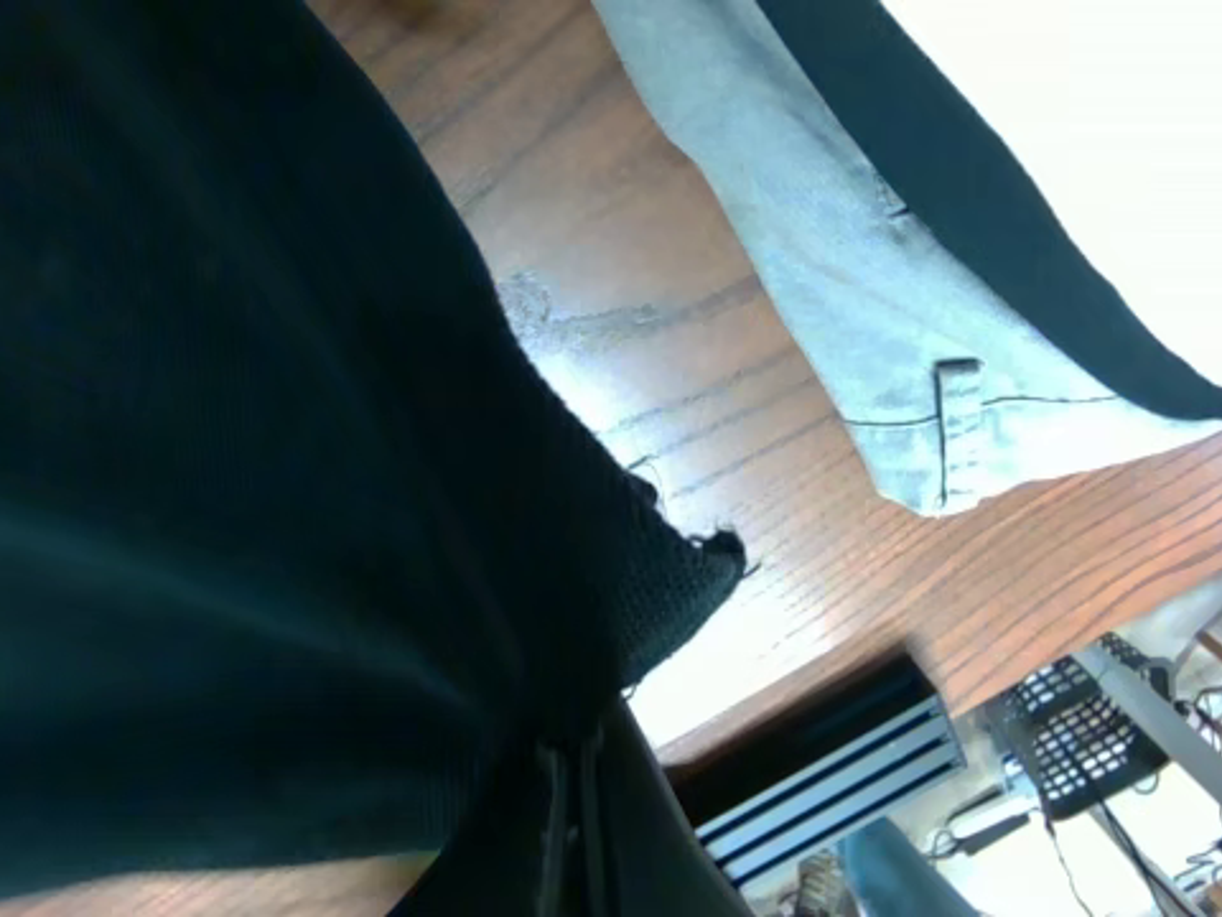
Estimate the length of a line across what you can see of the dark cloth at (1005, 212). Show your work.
Actual size ≈ 2.0 cm
Edge pixels: (960, 260), (1033, 185)
Size in pixels = √((1033 − 960)² + (260 − 185)²) = 105 px
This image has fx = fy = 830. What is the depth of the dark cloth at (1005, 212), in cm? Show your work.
Distance = focal length × actual size / size in pixels = 830 × 2.0 / 105 = 15.8 cm
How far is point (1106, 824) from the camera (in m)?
1.923
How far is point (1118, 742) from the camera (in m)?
1.687
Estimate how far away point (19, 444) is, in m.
0.156
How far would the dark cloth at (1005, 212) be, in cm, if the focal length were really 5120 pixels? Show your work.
Distance = focal length × actual size / size in pixels = 5120 × 2.0 / 105 = 97.5 cm
